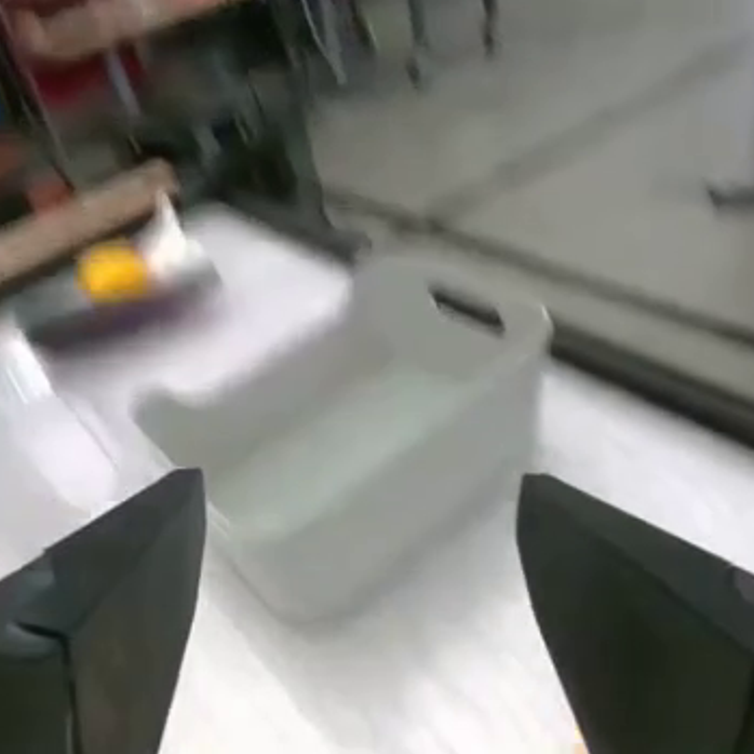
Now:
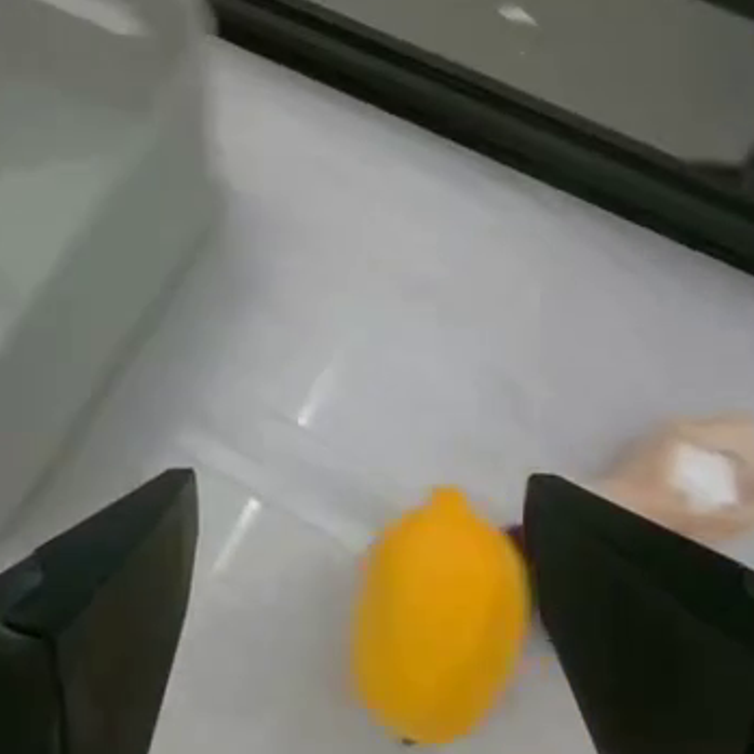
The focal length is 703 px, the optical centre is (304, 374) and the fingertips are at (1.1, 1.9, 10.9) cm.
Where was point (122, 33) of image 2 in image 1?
[485, 339]
